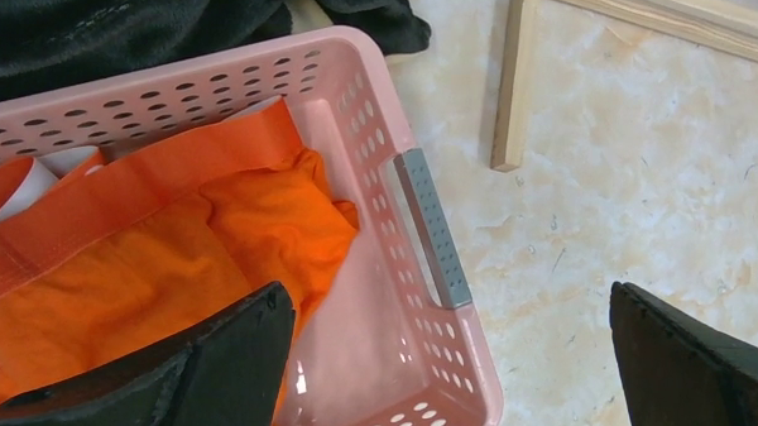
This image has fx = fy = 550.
[request] Euclidean distance, fingertips → the orange cloth near column 207, row 219?
[reply] 184 millimetres.
[request] In which direction and by how much should the end effector translate sideways to align with the pink basket near column 394, row 387?
[reply] Left: 34 millimetres.
[request] How far should the end effector advance along its axis to be level with the pink basket near column 394, row 387?
[reply] 58 millimetres.
